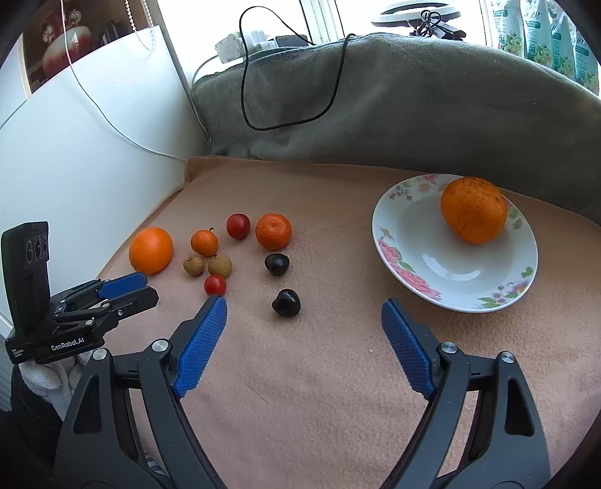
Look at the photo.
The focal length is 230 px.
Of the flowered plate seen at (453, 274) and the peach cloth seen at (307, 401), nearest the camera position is the peach cloth.
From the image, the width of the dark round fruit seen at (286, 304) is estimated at 0.02 m.
